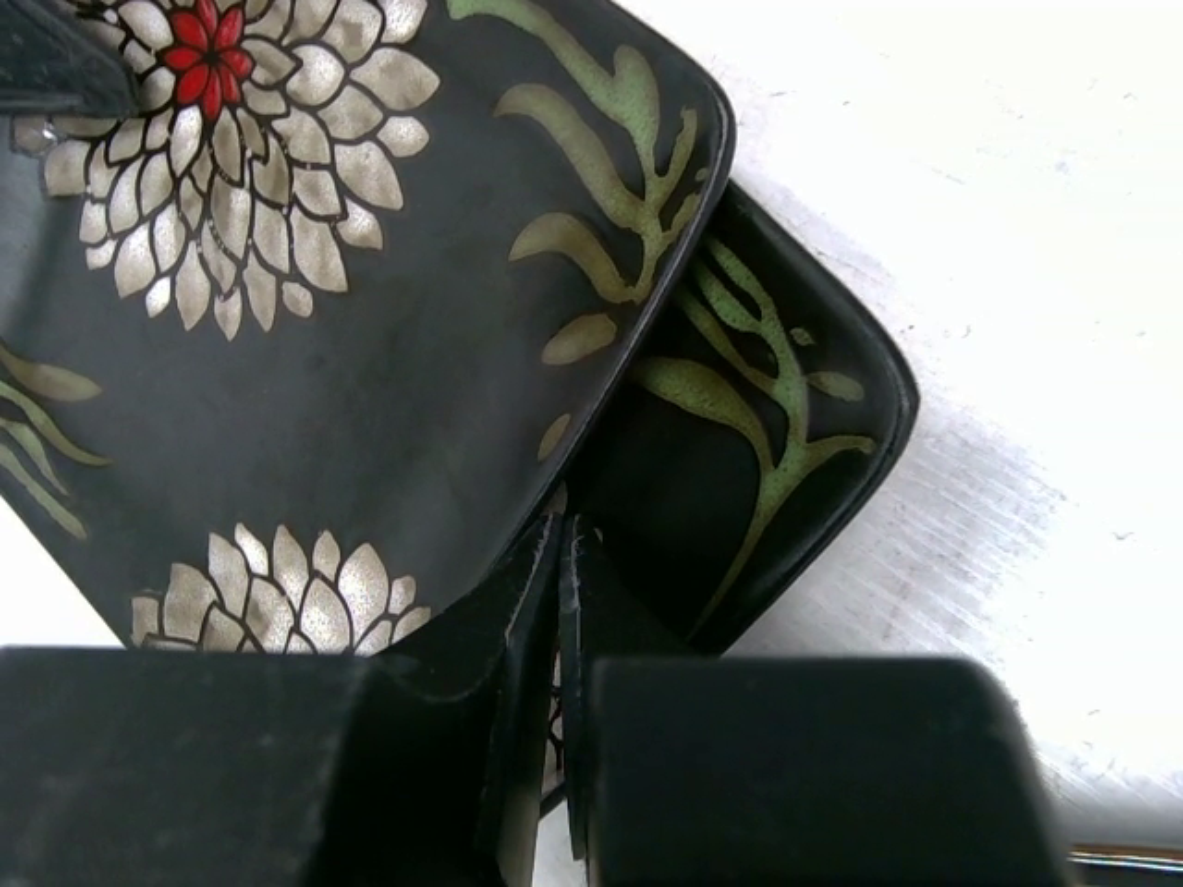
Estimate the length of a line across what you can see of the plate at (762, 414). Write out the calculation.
Actual size ≈ 4.9 cm
Opposite edges: (643, 351), (838, 530)
Size in pixels = √((838 − 643)² + (530 − 351)²) = 265 px
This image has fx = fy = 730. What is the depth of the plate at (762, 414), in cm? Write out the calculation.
Distance from the camera = focal length × actual size ÷ size in pixels = 730 × 4.9 ÷ 265 = 13.5 cm
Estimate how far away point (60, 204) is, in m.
0.206
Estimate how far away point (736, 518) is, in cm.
13.6
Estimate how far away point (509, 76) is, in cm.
14.2
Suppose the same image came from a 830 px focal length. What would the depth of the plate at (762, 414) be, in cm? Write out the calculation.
Distance from the camera = focal length × actual size ÷ size in pixels = 830 × 4.9 ÷ 265 = 15.3 cm
